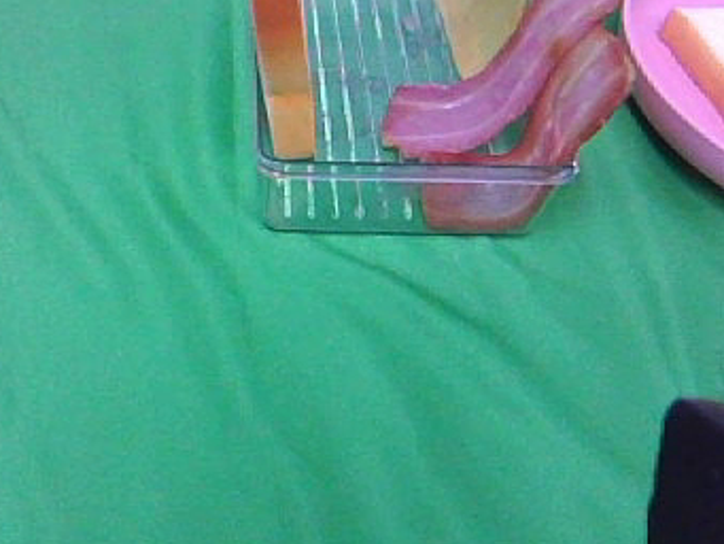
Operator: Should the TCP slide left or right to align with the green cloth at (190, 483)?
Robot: left
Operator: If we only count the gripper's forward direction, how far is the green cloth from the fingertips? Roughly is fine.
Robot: approx. 22 cm
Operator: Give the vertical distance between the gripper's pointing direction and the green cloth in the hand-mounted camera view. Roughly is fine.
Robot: 16 cm down
